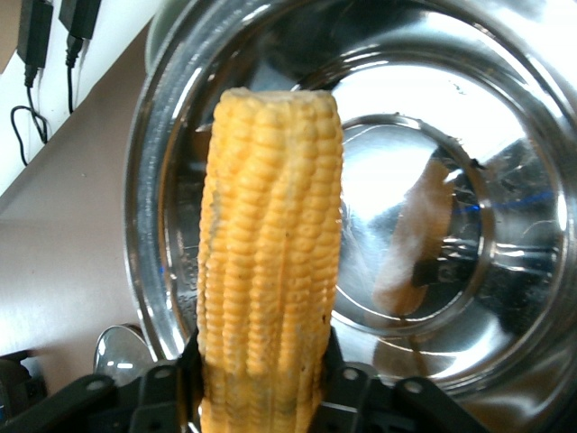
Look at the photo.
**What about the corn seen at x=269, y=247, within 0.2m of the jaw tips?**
yes

